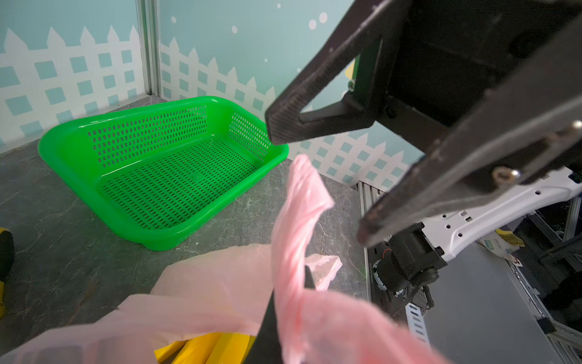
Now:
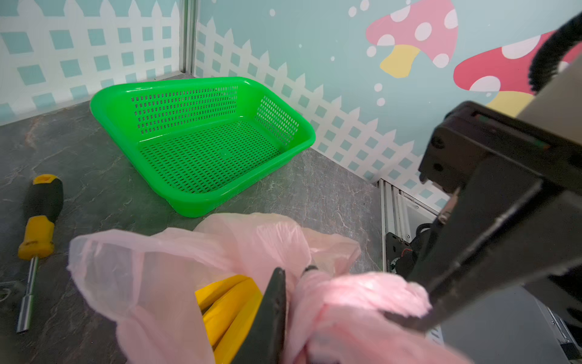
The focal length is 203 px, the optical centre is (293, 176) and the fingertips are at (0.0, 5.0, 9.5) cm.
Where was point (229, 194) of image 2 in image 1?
[203, 220]
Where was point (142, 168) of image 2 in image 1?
[99, 211]
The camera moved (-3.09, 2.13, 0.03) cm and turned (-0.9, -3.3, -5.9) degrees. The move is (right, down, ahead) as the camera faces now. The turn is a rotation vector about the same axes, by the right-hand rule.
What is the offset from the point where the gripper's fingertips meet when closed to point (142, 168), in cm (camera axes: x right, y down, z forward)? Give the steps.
In image 1: (99, 211)
Lens distortion: small
Without the rotation = (99, 211) rotated by (0.9, 3.3, 5.9) degrees = (118, 188)
Shift in x = 118 − 142 = -24 px
Pixels from centre = 118 − 293 = -175 px
Depth = (focal length × move right − pixels from centre × move ahead) ÷ shift = (203 × (-3.09) − (-175) × 0.03) ÷ (-24) = (-627.27 − (-5.25)) ÷ (-24) = -622.02 ÷ (-24) = 25.9 cm
Right of the camera = (x − centre x) × depth ÷ focal length = (142 − 293) × 25.9 ÷ 203 = -19.3 cm
Down from the camera = (y − centre y) × depth ÷ focal length = (168 − 176) × 25.9 ÷ 203 = -1.0 cm
From the fingertips = (right, down, depth) − fingertips = (-19.3, -1.0, 25.9) − (0.0, 5.0, 9.5) = (-19.3, -6.0, 16.4) cm
Is that point where the fingertips would close? no
